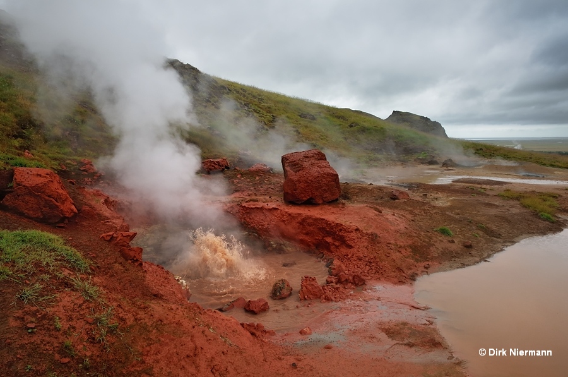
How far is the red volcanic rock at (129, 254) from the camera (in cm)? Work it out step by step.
Opposite edges: (119, 251), (142, 251)
Actual span ≈ 39.9 cm
Apparent span = 142 - 119 = 23 px
Focal length ≈ 310 px
Depth = focal length * actual span / apparent span = 310 * 39.9 / 23 = 537.8 cm
